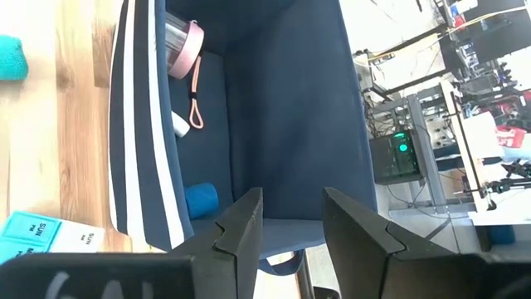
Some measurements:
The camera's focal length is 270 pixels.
Input: Compared with the teal bandage roll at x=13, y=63, is the white tube further right or left in the photo?
Output: Right
Input: I need the image direction: is the teal bandage roll up or down from the white tube in this shot?
Output: Up
Input: Would you say the white tube is closer to the viewer than the teal bandage roll, or farther from the viewer?
Output: Farther
